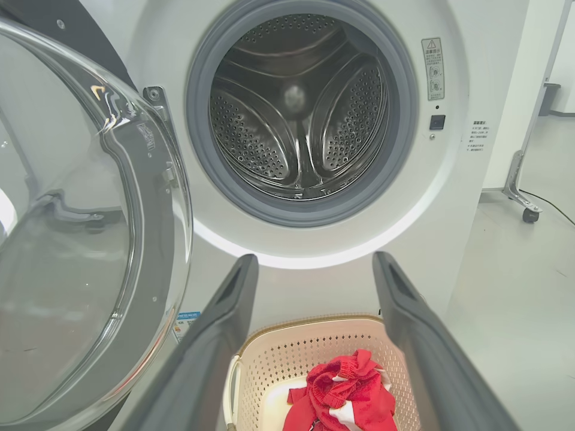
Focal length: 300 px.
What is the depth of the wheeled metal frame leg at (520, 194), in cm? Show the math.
Real span ≈ 22.4 cm
Edge pixels: (511, 164), (529, 222)
Apparent span = √((529 − 511)² + (222 − 164)²) = 61 px
Depth = focal length × real span / apparent span = 300 × 22.4 / 61 = 110.2 cm
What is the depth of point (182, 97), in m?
0.371
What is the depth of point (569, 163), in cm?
156.9
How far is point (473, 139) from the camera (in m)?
0.421
